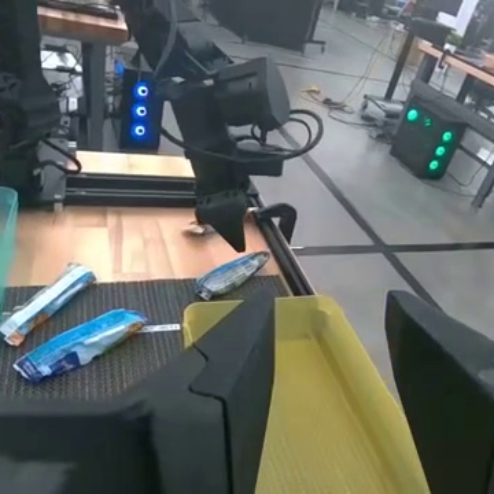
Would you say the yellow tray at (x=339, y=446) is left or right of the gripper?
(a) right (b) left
(a) right
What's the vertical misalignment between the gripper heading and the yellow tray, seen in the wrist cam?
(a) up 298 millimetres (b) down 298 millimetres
(b) down 298 millimetres
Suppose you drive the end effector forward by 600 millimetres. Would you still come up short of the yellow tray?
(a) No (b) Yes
(a) No
